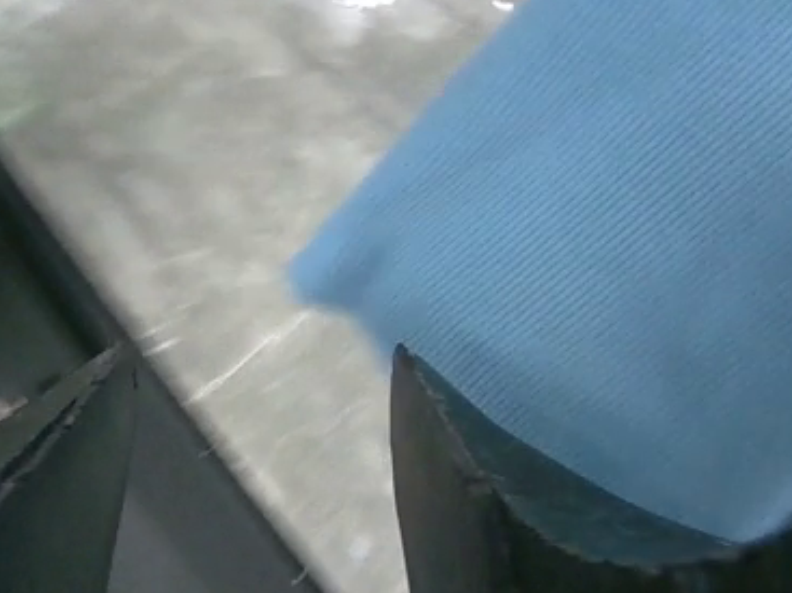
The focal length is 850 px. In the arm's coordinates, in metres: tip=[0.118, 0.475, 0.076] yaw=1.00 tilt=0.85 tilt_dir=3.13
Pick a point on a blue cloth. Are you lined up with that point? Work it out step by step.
Blue cloth: at (663, 231)
Where the gripper would land if lowered straight down: (398, 306)
Offset right in the image ≈ 0.060 m
Offset up in the image ≈ 0.025 m
Image right, in the arm's axes = (cos(yaw), sin(yaw)) = (cos(1.00), sin(1.00)) = (0.540, 0.841)
Image up, in the arm's axes = (-sin(yaw), cos(yaw)) = (-0.841, 0.540)
Move = offset right * image right + offset up * image up = 0.060 * (0.540, 0.841) + 0.025 * (-0.841, 0.540) = (0.011, 0.064) m
Target = tip + move = (0.118, 0.475) + (0.011, 0.064) = (0.129, 0.539) m
Length of the move = sqrt(0.011^2 + 0.064^2) = 0.065 m
Lined up (within 0.02 m)? 0.065 >= 0.02, so no
